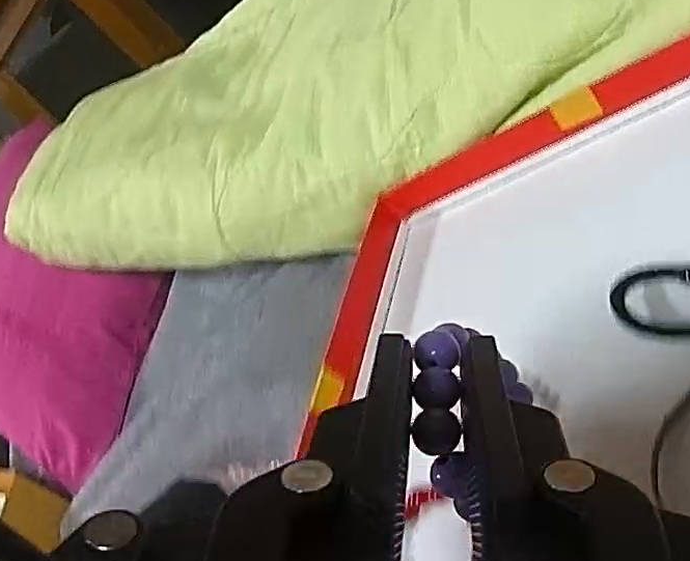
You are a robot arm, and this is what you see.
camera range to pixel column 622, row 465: 198 mm
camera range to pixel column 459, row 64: 335 mm
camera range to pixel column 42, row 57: 981 mm
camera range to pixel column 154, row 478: 440 mm
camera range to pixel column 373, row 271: 368 mm
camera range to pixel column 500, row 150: 335 mm
